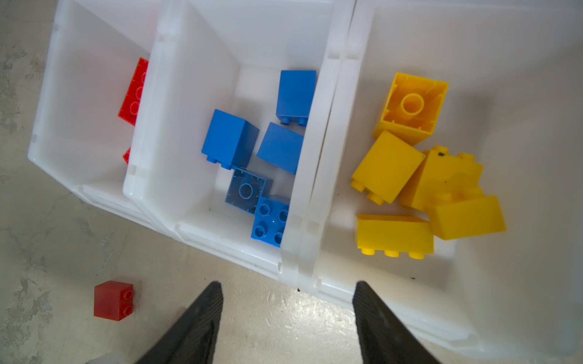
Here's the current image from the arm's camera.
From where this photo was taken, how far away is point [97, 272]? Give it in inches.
It's 10.1 in away.
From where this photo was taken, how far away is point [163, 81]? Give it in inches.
It's 5.6 in away.
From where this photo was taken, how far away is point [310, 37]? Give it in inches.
It's 5.6 in away.
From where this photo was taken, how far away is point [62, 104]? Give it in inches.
It's 7.2 in away.
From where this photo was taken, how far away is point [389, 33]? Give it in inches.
It's 4.8 in away.
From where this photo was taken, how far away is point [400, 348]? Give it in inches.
It's 2.4 in away.
